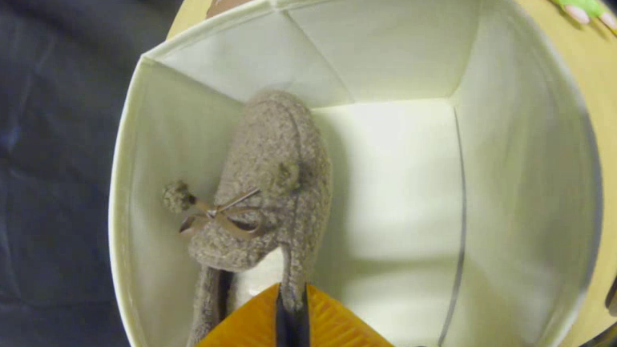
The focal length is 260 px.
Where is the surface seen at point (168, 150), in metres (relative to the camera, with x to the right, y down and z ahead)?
(-0.090, -0.018, 0.153)

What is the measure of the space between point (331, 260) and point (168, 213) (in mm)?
146

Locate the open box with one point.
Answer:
[530, 153]

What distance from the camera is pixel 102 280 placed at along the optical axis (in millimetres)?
397

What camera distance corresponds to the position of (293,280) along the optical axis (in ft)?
0.39

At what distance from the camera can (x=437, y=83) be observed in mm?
178

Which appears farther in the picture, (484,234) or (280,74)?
(280,74)

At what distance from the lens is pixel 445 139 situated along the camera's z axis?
0.21 m

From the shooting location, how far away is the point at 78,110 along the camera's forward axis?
382mm

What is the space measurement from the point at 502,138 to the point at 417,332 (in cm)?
20.0

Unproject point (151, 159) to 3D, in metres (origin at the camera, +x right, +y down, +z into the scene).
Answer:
(-0.096, -0.011, 0.140)

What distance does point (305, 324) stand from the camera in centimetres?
9.3

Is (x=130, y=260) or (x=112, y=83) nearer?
(x=130, y=260)

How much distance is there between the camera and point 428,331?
0.590 ft

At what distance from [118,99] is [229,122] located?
474 millimetres

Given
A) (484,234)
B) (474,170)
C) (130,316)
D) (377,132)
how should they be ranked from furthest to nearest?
(377,132)
(474,170)
(484,234)
(130,316)

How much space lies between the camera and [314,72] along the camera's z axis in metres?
0.17

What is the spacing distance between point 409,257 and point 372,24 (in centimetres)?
19.7
